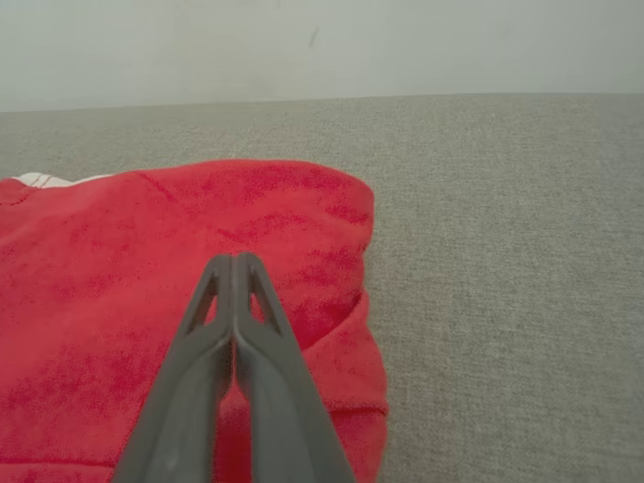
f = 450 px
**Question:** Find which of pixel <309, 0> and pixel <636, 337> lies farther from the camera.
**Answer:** pixel <309, 0>

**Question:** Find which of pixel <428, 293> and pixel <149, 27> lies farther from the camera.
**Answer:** pixel <149, 27>

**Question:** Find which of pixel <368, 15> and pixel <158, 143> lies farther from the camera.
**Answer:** pixel <368, 15>

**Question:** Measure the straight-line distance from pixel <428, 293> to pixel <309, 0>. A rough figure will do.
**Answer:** 38 centimeters

